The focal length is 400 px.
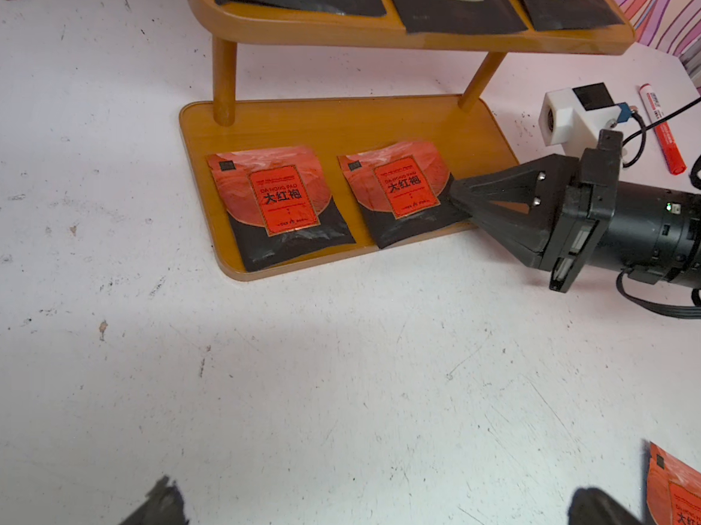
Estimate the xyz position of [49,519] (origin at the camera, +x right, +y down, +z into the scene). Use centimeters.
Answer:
(-13.8, 11.2, 18.9)

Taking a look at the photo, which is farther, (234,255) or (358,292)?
(358,292)

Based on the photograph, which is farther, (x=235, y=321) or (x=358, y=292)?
(x=358, y=292)

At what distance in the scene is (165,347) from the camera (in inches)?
9.29

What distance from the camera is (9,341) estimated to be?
21.7cm

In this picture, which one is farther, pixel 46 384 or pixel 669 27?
pixel 669 27

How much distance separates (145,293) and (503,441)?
0.250 meters

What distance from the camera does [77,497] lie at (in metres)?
0.195

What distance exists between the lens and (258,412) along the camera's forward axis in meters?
0.233

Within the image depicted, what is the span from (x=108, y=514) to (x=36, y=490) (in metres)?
0.033

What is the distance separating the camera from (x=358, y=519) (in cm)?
22.2

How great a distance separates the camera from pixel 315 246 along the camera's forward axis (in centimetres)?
27.9

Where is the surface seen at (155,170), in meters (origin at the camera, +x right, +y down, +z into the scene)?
(-0.131, -0.057, 0.285)

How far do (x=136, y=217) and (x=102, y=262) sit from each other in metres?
0.034

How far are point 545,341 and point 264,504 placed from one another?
0.788 ft

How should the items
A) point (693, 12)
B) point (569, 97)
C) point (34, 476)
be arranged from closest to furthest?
point (34, 476) → point (569, 97) → point (693, 12)

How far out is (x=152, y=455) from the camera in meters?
0.210

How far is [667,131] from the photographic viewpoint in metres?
0.513

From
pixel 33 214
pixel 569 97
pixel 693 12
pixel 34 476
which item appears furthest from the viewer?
pixel 693 12

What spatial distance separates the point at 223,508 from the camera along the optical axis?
0.208 metres

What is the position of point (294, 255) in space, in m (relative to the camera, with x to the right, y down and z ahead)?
(-0.036, -0.003, 0.271)

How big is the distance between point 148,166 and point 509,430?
0.304 meters

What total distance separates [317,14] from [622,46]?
22.7 centimetres
